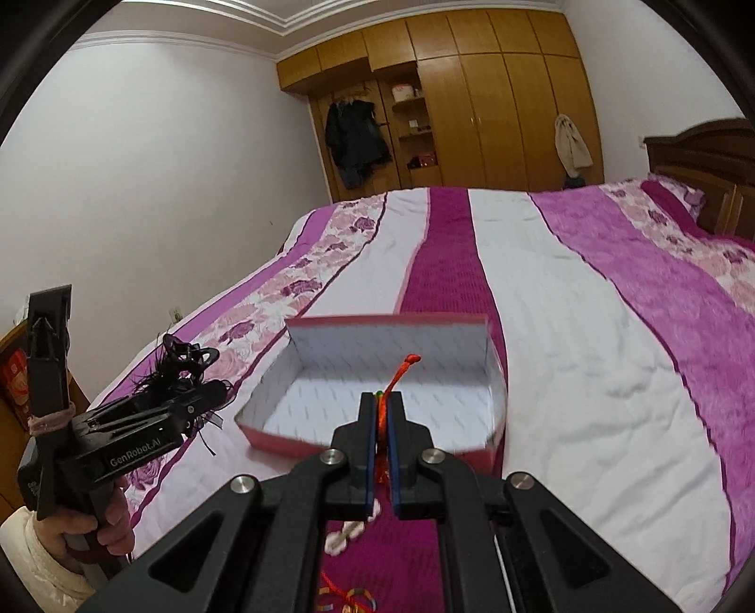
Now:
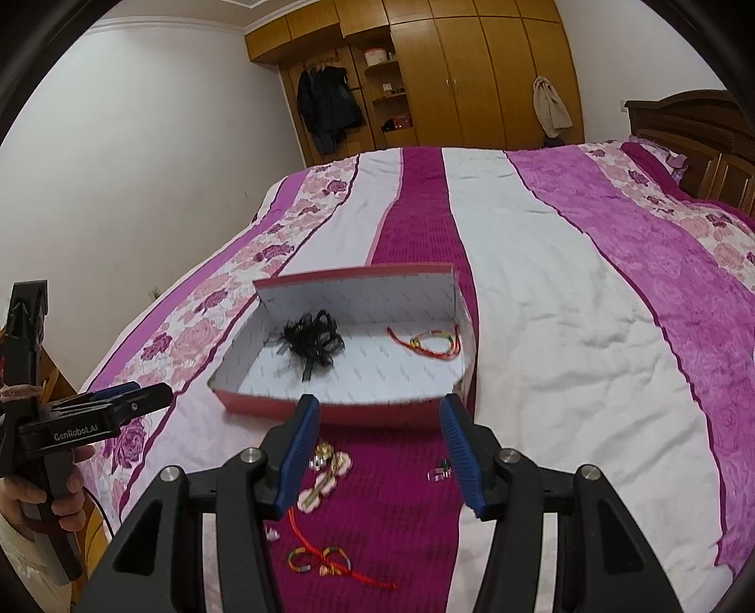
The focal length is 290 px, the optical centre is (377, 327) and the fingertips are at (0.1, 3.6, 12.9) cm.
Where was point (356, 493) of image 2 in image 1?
[385, 538]
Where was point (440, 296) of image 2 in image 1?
[473, 347]
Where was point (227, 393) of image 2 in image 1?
[253, 429]
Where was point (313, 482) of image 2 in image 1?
[341, 526]
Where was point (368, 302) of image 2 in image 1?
[400, 349]
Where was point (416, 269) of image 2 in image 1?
[450, 319]
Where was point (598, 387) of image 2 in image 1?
[621, 437]
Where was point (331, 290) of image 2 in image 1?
[363, 334]
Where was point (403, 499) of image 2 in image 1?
[432, 545]
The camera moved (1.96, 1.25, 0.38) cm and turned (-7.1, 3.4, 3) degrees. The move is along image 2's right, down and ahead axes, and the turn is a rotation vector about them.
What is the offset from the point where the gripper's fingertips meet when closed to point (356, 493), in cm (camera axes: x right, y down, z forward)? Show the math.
Match in image 1: (385, 538)
Lens distortion: too large to triangulate
Estimated depth ≈ 21.1 cm
Right of the camera ≈ -1.7 cm
Down from the camera ≈ 13.7 cm
From the fingertips = (right, down, depth) − fingertips = (-1.7, 13.7, 21.1) − (0.1, 3.6, 12.9) = (-1.8, 10.1, 8.2) cm
Between the fingers? no
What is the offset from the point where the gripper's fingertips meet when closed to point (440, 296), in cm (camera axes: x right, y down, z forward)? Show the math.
Match in image 1: (473, 347)
Lens distortion: too large to triangulate
Estimated depth ≈ 33.9 cm
Right of the camera ≈ 7.6 cm
Down from the camera ≈ -3.7 cm
From the fingertips = (right, down, depth) − fingertips = (7.6, -3.7, 33.9) − (0.1, 3.6, 12.9) = (7.5, -7.3, 21.0) cm
Between the fingers? no
